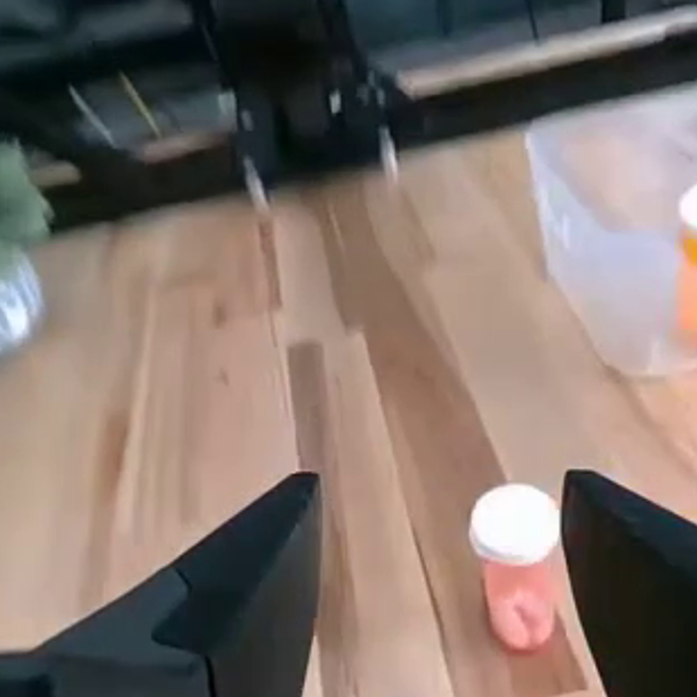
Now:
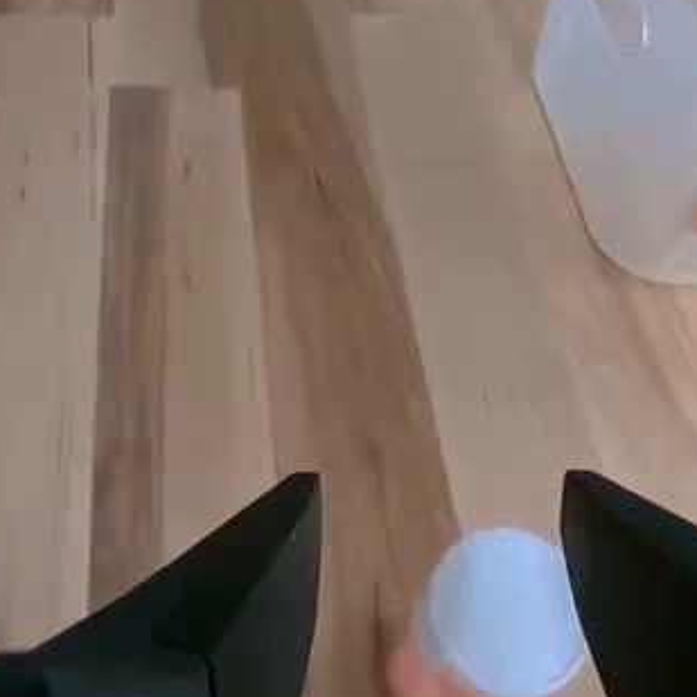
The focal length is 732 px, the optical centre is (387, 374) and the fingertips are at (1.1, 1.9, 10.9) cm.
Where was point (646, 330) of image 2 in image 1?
[647, 408]
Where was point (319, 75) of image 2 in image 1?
[409, 310]
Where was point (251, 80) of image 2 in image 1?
[368, 323]
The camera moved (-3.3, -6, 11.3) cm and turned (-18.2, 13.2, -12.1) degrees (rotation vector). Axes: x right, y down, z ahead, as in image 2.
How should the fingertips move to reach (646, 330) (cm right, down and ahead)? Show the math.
In image 1: (647, 408)
Lens distortion: small
Corrected for the turn = (647, 408) rotated by (18.2, -13.2, 12.1) degrees = (485, 212)
Shift in x = 485 - 646 = -161 px
Pixels from centre = 485 - 387 = 98 px
Depth = (focal length * move right - pixels from centre * move ahead) / shift = (732 * (-3.3) - 98 * 11.3) / (-161) = (-2415.6 - 1107.4) / (-161) = -3523 / (-161) = 21.9 cm
Right of the camera = (x - centre x) * depth / focal length = (646 - 387) * 21.9 / 732 = 7.7 cm
Down from the camera = (y - centre y) * depth / focal length = (330 - 374) * 21.9 / 732 = -1.3 cm
Offset = (right, down, depth) - fingertips = (7.7, -1.3, 21.9) - (1.1, 1.9, 10.9) = (6.6, -3.2, 11.0) cm
Would closing now pinch that exact spot? no
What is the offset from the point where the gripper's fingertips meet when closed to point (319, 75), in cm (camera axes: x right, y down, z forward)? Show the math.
In image 1: (409, 310)
Lens distortion: small
Corrected for the turn = (409, 310) rotated by (18.2, -13.2, 12.1) degrees = (274, 45)
Shift in x = 274 - 319 = -45 px
Pixels from centre = 274 - 387 = -113 px
Depth = (focal length * move right - pixels from centre * move ahead) / shift = (732 * (-3.3) - (-113) * 11.3) / (-45) = (-2415.6 - (-1276.9)) / (-45) = -1138.7 / (-45) = 25.3 cm
Right of the camera = (x - centre x) * depth / focal length = (319 - 387) * 25.3 / 732 = -2.4 cm
Down from the camera = (y - centre y) * depth / focal length = (75 - 374) * 25.3 / 732 = -10.3 cm
Offset = (right, down, depth) - fingertips = (-2.4, -10.3, 25.3) - (1.1, 1.9, 10.9) = (-3.5, -12.2, 14.4) cm
Would closing now pinch that exact spot? no
